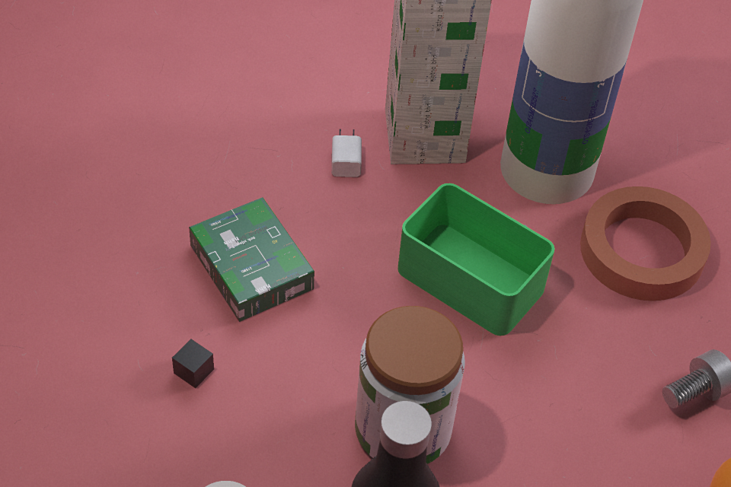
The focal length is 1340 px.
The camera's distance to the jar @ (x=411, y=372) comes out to 95.8 cm.
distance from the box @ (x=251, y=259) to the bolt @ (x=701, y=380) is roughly 38.3 cm
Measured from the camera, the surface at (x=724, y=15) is 139.5 cm away.
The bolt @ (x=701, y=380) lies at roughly 107.9 cm from the camera.
